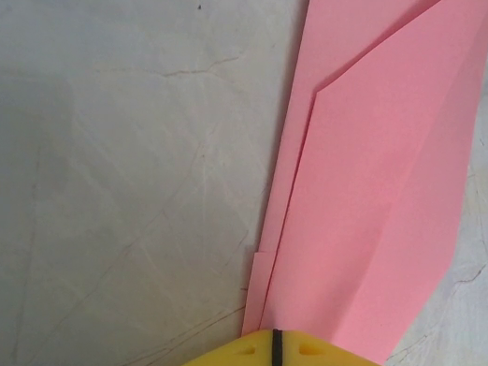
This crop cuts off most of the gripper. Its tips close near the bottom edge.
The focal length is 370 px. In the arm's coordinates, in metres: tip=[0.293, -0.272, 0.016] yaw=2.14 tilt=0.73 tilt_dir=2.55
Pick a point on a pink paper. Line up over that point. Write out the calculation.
Pink paper: at (359, 248)
Going straight down, the gripper lands at: (270, 347)
Gap right in the picture ≈ 0.034 m
Gap up in the picture ≈ 0.020 m
Picture right, in the arm's axes = (cos(yaw), sin(yaw)) = (cos(2.14), sin(2.14)) = (-0.539, 0.842)
Picture up, in the arm's axes = (-sin(yaw), cos(yaw)) = (-0.842, -0.539)
Move = gap right * picture right + gap up * picture up = 0.034 * (-0.539, 0.842) + 0.020 * (-0.842, -0.539) = (-0.035, 0.018) m
Target = tip + move = (0.293, -0.272) + (-0.035, 0.018) = (0.258, -0.254) m
Length of the move = sqrt((-0.035)^2 + 0.018^2) = 0.039 m
Lined up already (within 0.02 m)? 0.039 >= 0.02, so no
